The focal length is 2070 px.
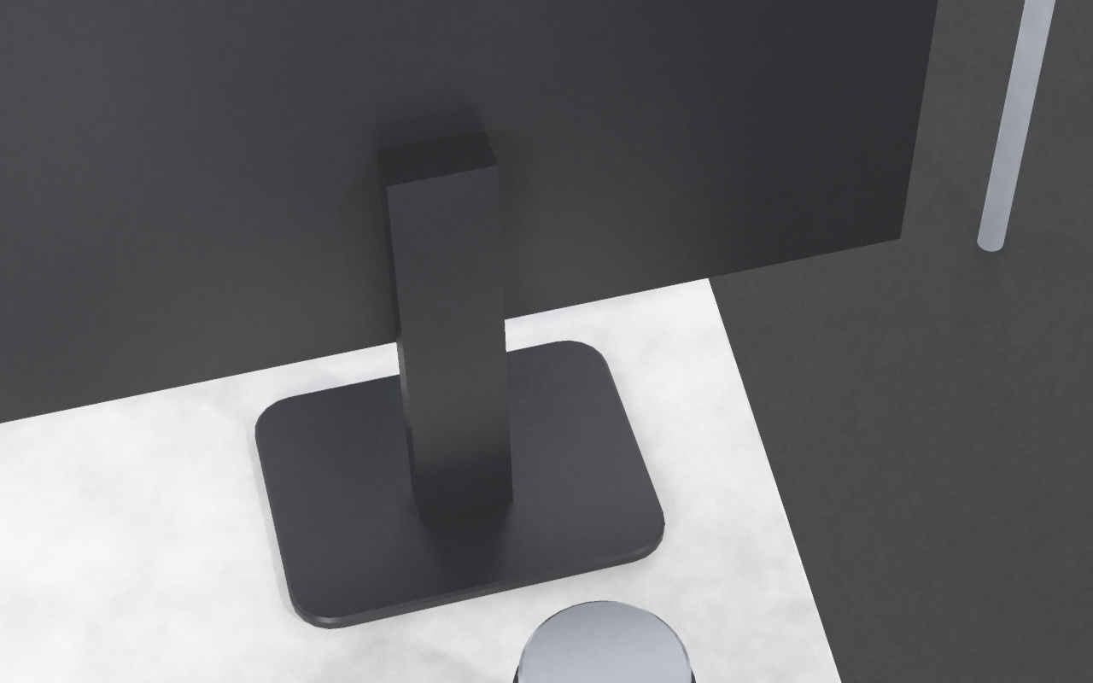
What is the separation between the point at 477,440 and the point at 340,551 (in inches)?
4.20

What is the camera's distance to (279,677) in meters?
1.143

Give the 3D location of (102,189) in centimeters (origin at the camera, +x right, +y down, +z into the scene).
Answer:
(-21.2, -7.3, 98.8)

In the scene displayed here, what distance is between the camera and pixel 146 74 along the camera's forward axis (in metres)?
0.944

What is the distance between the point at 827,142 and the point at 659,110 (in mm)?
104

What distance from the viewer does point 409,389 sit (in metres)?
1.111

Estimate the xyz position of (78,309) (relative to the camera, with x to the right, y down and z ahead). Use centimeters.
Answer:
(-23.5, -1.6, 104.2)

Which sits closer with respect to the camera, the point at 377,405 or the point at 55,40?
the point at 55,40

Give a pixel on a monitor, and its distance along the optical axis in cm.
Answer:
(424, 237), 103.0 cm

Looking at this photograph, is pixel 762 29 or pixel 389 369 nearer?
pixel 762 29

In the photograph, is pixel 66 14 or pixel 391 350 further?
pixel 391 350

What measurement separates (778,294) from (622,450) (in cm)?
100.5

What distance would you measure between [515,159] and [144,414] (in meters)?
0.350

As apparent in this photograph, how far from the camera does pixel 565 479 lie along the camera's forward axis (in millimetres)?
1219

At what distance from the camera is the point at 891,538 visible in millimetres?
1996

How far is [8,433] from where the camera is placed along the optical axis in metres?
1.262

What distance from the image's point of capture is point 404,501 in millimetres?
1210

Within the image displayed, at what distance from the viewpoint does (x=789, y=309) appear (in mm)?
2195
